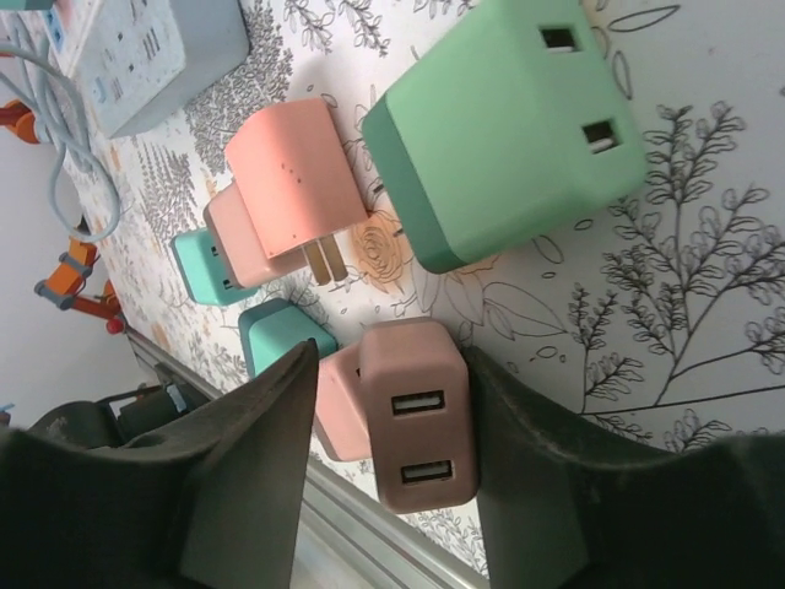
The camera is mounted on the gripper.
- How far is the white power strip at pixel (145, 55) from the closed-fingertip point along each camera axis (x forward, y right, z down)? Report x, y, z in cm, measured from the fingertips.
= (4.5, -10.0, -11.5)
- How far and in which direction is the teal plug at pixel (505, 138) from the gripper's fingertips? Give it as x, y, z in cm using camera axes x forward, y right, z down.
= (-6.8, 2.1, -4.5)
